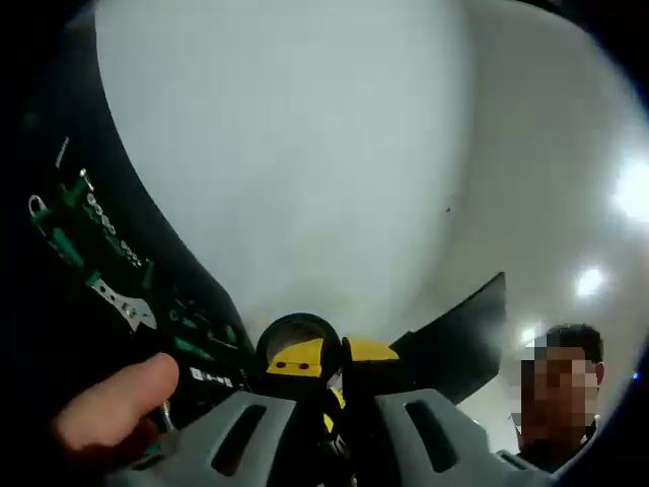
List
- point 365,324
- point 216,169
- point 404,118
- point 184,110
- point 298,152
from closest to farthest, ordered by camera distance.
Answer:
point 184,110
point 216,169
point 298,152
point 404,118
point 365,324

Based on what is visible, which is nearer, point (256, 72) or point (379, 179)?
point (256, 72)

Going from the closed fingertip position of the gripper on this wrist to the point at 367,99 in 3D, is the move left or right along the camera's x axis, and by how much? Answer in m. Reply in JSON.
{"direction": "right", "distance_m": 0.129}

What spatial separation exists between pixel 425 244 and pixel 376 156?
0.98 meters

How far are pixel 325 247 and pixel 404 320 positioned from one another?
1.84m

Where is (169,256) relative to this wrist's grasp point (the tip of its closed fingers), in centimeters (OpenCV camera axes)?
(-31.1, -2.6, 21.4)

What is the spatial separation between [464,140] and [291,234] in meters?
1.22

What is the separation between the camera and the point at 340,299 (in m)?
1.24

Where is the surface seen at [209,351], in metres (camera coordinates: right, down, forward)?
(-0.195, 0.175, 0.278)

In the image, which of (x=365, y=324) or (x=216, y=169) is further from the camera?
(x=365, y=324)

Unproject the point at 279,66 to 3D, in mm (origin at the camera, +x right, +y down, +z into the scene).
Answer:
(-126, -447, 396)

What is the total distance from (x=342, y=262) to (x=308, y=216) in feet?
1.18

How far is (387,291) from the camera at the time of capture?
159.9 cm

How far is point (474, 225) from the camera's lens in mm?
1483

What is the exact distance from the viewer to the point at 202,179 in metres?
0.47

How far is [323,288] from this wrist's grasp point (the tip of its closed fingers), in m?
0.97

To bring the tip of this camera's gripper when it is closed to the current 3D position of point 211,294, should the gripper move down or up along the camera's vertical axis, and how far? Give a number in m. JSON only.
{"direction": "down", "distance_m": 0.079}

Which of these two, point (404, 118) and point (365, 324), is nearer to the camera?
point (404, 118)

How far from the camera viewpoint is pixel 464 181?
4.455 feet

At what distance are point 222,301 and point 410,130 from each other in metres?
0.94

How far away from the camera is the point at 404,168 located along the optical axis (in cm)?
89.6

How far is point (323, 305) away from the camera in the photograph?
1.18 m

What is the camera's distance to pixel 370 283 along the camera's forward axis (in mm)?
1343

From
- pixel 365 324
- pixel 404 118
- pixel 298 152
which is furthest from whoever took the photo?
pixel 365 324

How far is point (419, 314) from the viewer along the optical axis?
227.6 centimetres

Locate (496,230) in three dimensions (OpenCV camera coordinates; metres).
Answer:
(1.302, -0.099, 1.303)

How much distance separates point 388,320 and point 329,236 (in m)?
1.60
